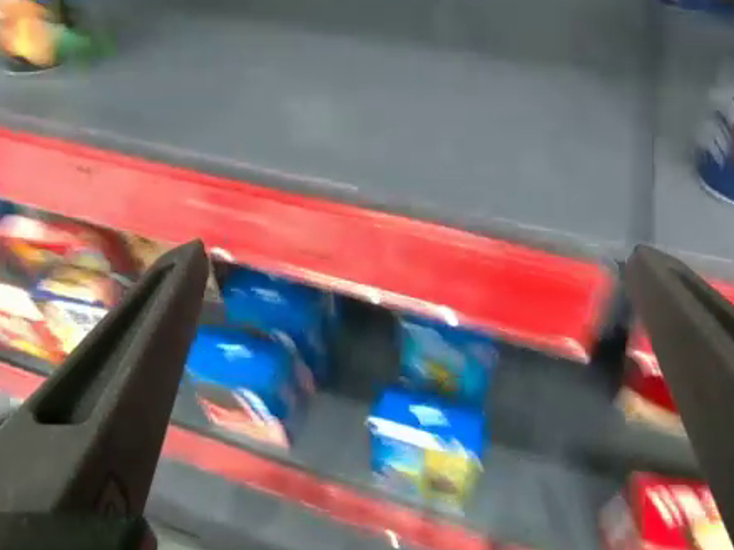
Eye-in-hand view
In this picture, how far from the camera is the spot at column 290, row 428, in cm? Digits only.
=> 59.5
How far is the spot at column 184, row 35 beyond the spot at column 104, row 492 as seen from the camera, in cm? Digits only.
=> 28.2
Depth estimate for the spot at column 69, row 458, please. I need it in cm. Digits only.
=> 7.1
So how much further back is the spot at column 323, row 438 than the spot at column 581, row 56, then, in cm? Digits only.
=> 28.6
